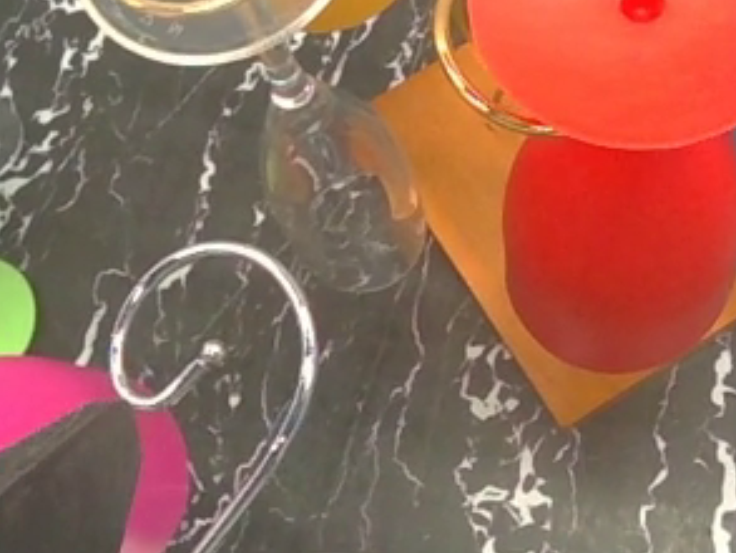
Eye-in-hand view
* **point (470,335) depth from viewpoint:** 57.6 cm
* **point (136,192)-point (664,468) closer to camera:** point (664,468)
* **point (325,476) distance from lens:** 56.8 cm
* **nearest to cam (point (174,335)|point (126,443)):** point (126,443)
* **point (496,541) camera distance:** 54.0 cm
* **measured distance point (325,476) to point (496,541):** 9.5 cm
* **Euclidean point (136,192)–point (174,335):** 9.2 cm
